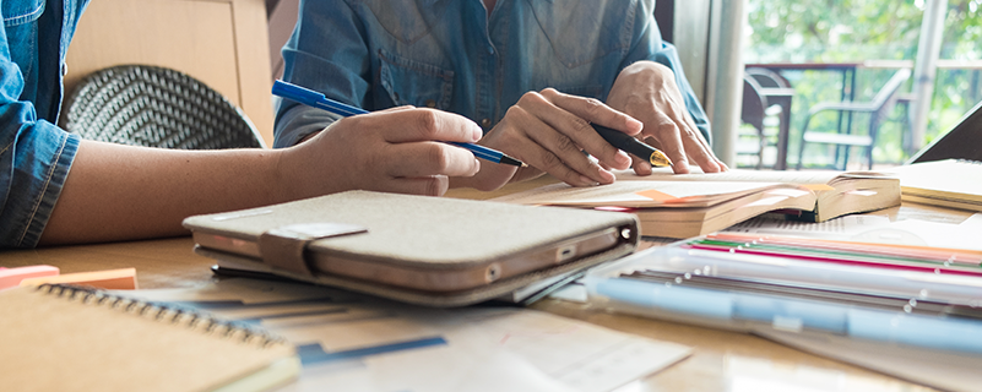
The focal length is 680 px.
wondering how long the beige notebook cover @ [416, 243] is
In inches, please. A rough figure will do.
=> 9
